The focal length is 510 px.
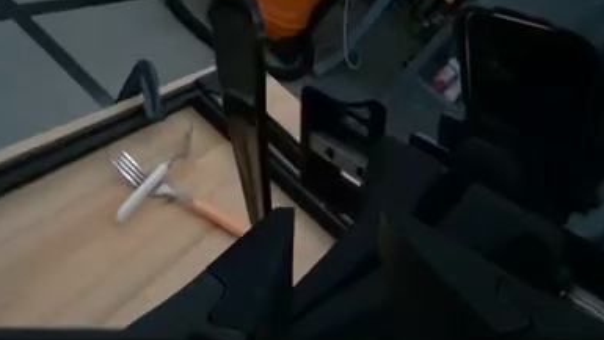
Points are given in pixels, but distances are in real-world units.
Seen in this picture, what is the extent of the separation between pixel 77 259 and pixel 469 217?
0.353m

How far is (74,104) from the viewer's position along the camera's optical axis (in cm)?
168.7

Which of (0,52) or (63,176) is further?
(0,52)

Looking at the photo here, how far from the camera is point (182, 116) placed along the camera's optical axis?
59.3cm

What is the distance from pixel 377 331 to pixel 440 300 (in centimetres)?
7.5

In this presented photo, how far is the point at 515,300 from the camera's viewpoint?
6.7 centimetres

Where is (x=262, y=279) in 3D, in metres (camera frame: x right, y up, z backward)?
(-0.006, -0.015, -0.072)

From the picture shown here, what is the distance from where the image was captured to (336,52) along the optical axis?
3.015 m

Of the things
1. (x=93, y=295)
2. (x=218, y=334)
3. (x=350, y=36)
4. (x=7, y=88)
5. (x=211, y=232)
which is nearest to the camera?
(x=218, y=334)

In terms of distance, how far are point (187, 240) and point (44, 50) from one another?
160.9 cm

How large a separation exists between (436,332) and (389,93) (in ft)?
8.916

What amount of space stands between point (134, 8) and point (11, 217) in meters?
2.089

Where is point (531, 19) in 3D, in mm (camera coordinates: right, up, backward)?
(64, 42, -140)

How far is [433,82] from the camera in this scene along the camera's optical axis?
2.601 m

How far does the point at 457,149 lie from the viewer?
176 mm

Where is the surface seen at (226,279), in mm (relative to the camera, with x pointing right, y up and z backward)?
(-11, -15, -72)

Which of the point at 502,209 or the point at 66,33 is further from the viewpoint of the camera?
the point at 66,33

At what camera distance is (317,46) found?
9.718ft

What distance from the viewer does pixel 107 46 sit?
198.1 cm

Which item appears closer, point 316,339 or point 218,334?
point 218,334

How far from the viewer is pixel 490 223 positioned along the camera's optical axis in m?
0.146

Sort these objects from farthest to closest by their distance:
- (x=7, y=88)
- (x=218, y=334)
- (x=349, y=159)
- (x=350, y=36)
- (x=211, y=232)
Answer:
1. (x=350, y=36)
2. (x=7, y=88)
3. (x=211, y=232)
4. (x=349, y=159)
5. (x=218, y=334)

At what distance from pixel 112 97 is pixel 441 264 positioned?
1885 millimetres
